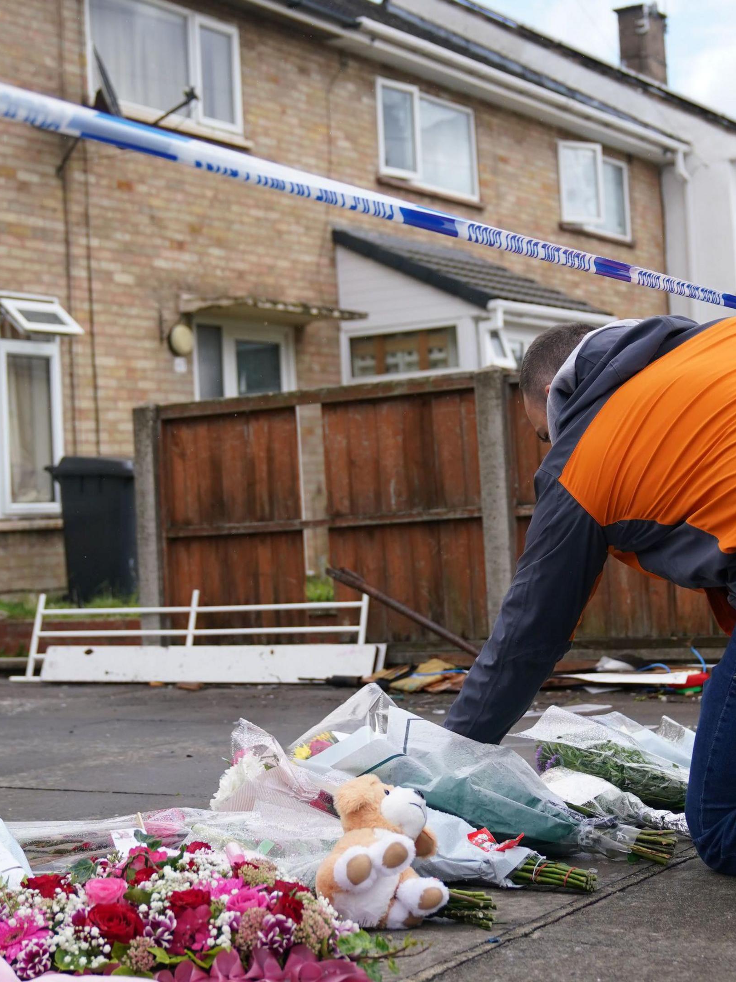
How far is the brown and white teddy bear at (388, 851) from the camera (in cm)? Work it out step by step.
Edge pixels: (369, 774), (368, 927)
Real span ≈ 29.2 cm
Apparent span = √((369 - 368)² + (927 - 774)²) = 153 px
Focal length ≈ 1440 px
Depth = focal length × real span / apparent span = 1440 × 29.2 / 153 = 274.8 cm
